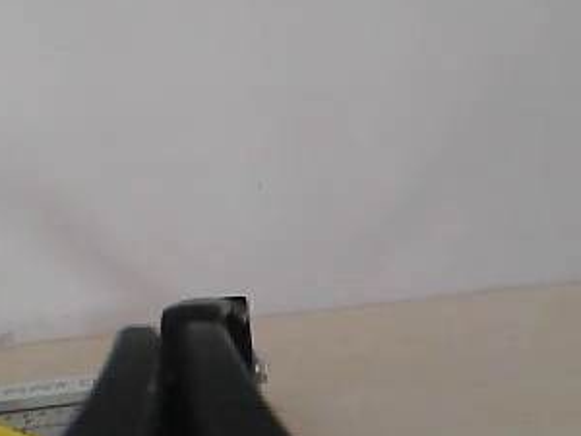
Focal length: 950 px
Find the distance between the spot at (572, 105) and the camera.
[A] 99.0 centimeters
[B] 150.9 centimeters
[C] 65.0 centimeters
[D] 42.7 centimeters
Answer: C
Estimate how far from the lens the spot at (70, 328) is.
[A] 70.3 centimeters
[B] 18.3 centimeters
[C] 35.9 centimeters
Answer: A
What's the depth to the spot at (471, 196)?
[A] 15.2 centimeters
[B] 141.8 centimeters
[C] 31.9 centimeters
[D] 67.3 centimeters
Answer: D
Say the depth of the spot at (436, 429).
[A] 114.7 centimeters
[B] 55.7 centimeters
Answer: B
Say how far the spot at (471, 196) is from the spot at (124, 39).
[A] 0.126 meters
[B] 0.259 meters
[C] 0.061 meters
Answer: B
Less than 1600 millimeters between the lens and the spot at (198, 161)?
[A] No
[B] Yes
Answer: B
